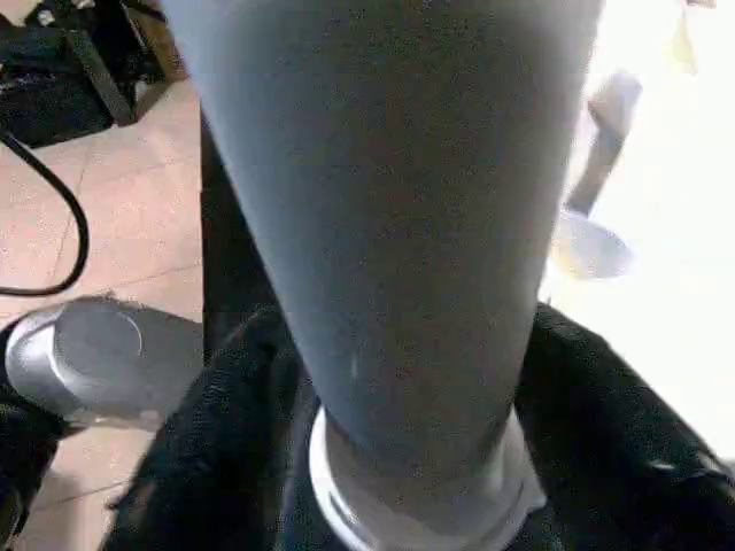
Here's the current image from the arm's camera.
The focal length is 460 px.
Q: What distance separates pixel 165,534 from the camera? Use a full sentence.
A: The distance between the lens and pixel 165,534 is 0.055m.
